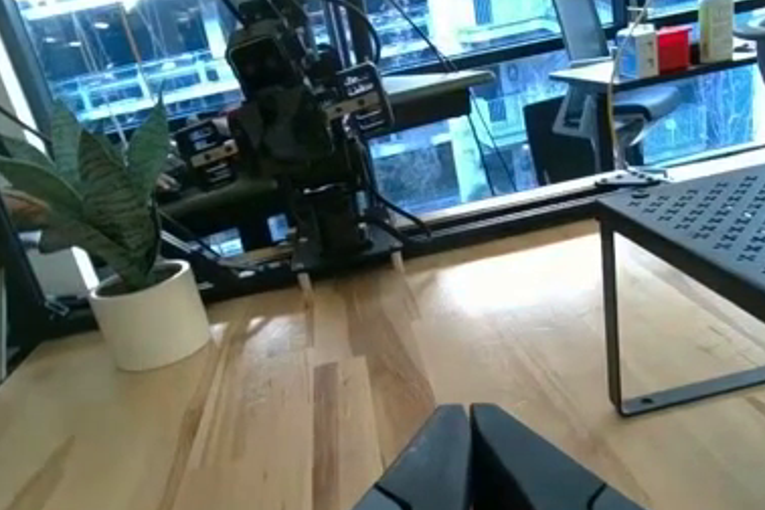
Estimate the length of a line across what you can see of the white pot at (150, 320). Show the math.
True size ≈ 9.0 cm
Edges: (104, 332), (200, 300)
Apparent size = sqrt((200 - 104)^2 + (332 - 300)^2) = 101 px
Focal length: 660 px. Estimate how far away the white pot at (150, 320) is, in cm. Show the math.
Distance from the camera = focal length * true size / apparent size = 660 * 9.0 / 101 = 58.8 cm
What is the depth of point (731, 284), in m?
0.241
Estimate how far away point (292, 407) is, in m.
0.491
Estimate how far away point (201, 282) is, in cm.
75.5
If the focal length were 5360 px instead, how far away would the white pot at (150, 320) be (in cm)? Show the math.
Distance from the camera = focal length * true size / apparent size = 5360 * 9.0 / 101 = 477.6 cm
